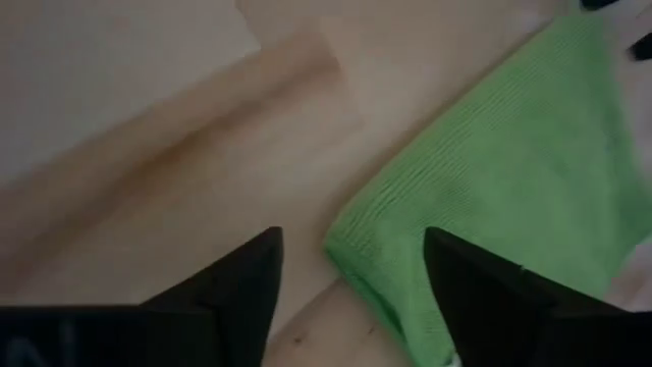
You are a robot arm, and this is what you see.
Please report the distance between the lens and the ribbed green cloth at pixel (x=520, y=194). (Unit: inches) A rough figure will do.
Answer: ~7 inches.
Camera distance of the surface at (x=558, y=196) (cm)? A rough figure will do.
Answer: ~20 centimetres.
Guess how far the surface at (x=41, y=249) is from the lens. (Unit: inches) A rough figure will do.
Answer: ~4 inches.
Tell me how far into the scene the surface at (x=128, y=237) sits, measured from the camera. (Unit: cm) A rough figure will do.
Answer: ~10 centimetres.
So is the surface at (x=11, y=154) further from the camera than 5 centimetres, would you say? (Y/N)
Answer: Y.
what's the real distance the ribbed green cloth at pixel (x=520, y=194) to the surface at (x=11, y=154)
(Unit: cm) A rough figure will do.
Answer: ~22 centimetres.
